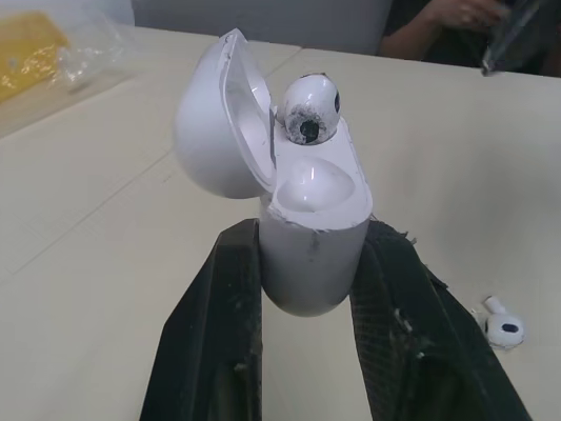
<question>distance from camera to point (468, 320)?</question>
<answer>0.065 metres</answer>
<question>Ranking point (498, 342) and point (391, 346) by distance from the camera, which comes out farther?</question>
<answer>point (498, 342)</answer>
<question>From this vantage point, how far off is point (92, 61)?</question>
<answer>0.463 metres</answer>
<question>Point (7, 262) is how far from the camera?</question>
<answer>0.235 metres</answer>
